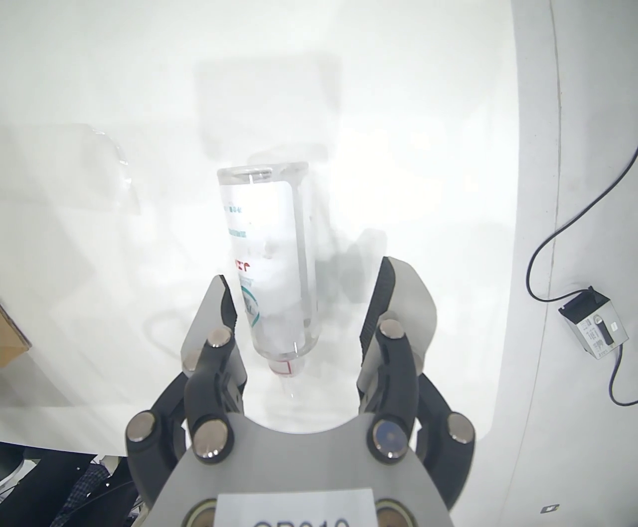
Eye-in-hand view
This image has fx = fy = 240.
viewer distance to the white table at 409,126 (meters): 0.109
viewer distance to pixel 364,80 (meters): 0.103
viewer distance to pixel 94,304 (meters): 0.177
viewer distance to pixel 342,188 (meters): 0.123
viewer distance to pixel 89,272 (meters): 0.164
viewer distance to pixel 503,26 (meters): 0.088
